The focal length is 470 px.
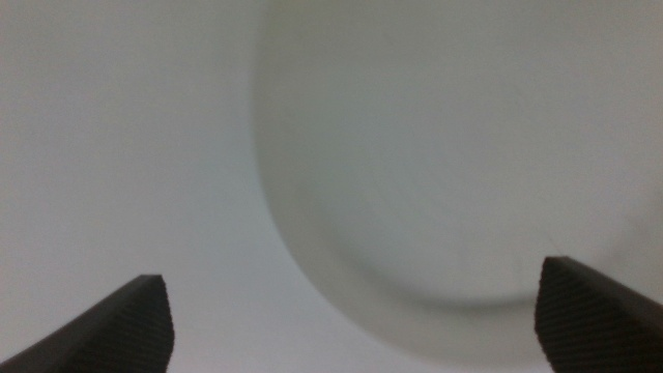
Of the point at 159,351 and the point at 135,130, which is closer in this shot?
the point at 159,351

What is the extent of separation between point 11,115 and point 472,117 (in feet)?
0.61

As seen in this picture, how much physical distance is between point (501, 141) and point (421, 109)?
3.6 centimetres

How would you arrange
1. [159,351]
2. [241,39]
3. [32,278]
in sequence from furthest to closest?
[32,278] > [241,39] > [159,351]

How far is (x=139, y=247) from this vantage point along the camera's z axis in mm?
200

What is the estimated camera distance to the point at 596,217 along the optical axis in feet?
0.65

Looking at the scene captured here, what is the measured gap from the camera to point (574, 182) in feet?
0.64

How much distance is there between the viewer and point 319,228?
7.86 inches

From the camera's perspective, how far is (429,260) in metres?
0.20

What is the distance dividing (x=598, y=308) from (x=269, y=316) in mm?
144

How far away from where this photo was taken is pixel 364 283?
204 mm

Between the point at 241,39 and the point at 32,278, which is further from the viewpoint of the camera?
the point at 32,278

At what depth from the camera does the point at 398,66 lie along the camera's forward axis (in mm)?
184

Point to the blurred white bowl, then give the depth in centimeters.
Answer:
[445,155], 19.3 centimeters

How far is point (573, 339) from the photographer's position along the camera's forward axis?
10.2 centimetres

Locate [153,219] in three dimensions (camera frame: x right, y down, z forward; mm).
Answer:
(-76, 13, 197)

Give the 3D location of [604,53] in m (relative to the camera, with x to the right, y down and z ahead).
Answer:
(0.104, -0.053, 0.184)

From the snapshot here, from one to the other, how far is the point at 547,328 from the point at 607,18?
13.1 centimetres
